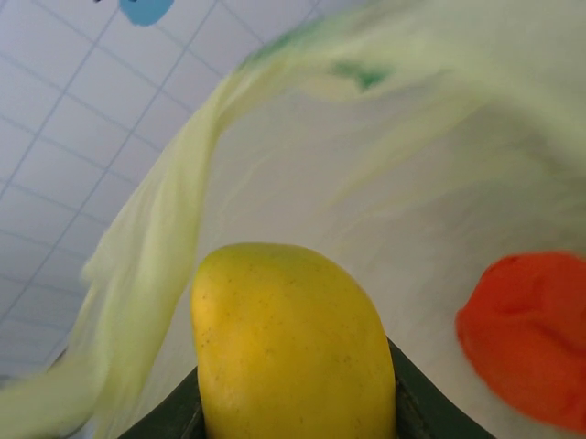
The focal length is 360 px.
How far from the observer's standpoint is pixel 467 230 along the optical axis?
24.7 centimetres

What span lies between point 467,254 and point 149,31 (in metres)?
0.431

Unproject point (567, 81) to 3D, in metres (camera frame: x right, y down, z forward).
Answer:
(0.186, -0.095, 0.243)

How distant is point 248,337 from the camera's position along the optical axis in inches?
2.49

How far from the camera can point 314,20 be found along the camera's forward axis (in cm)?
50.6

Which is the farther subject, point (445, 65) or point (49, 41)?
point (49, 41)

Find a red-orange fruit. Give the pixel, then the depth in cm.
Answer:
[522,329], 14.7 cm

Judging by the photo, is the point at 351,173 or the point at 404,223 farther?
the point at 351,173

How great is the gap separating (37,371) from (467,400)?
2.356 feet

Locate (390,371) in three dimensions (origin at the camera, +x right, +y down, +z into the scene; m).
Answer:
(0.018, 0.030, 0.070)

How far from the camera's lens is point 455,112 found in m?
0.294

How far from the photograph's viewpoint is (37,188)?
0.469 m

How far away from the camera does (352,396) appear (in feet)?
0.198

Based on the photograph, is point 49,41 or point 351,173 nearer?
point 351,173

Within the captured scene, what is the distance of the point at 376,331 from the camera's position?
2.84 inches

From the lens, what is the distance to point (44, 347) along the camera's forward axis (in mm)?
606

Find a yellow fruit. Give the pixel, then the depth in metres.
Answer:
(288, 338), 0.063 metres

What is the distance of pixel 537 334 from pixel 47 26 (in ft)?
1.690

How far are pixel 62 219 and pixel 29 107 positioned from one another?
159mm
